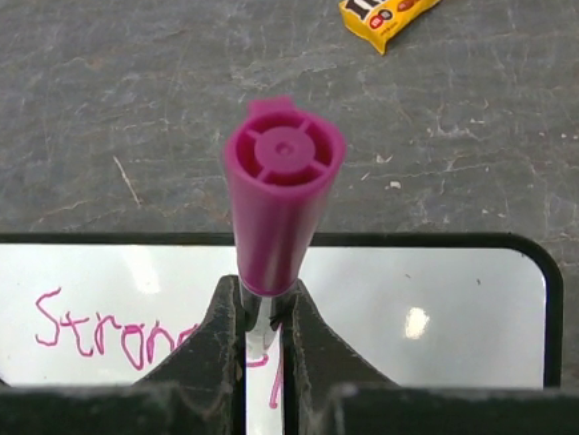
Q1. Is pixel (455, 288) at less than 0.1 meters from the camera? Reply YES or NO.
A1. NO

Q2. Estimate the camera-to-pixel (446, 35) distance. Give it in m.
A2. Around 0.429 meters

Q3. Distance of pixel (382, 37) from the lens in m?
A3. Around 0.427 meters

